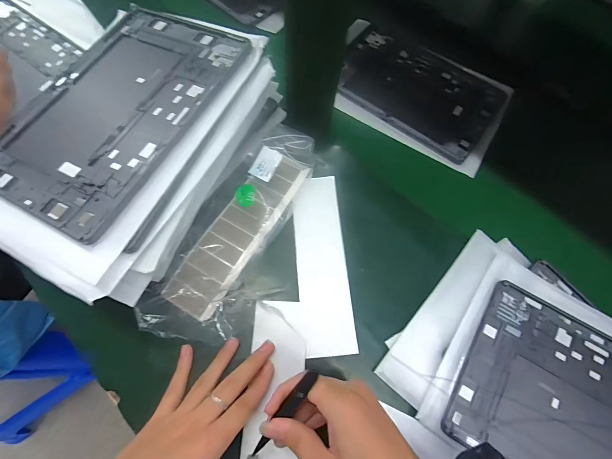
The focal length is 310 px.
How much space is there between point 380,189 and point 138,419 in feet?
1.186

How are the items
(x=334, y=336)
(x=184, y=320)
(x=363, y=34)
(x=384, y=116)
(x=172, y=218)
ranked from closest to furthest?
(x=172, y=218) < (x=184, y=320) < (x=334, y=336) < (x=384, y=116) < (x=363, y=34)

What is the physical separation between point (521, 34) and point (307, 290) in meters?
0.752

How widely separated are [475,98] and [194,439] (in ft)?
1.791

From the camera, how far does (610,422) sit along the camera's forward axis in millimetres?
285

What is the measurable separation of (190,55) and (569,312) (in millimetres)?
477

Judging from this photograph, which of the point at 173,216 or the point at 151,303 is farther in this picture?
the point at 151,303

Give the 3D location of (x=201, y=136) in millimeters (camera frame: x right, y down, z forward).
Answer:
(-93, -83, 274)

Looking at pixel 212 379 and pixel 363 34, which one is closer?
pixel 212 379

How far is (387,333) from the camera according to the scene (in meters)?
0.324

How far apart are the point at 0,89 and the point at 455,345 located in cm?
52.8

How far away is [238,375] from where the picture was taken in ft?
0.952

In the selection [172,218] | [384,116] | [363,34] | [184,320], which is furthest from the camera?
[363,34]

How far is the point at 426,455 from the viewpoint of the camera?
0.894 ft

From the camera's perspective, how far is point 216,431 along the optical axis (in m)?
0.260

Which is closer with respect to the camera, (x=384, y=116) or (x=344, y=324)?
(x=344, y=324)

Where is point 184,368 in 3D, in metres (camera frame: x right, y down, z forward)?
(-0.119, 0.136, 0.298)

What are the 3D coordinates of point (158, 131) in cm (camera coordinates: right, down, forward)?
(-13.5, -9.0, 27.9)

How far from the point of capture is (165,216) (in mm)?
254

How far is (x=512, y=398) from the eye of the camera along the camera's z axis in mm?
294

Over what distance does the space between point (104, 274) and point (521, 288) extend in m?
0.387

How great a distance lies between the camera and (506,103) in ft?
1.487

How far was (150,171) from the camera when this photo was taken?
26.2 centimetres
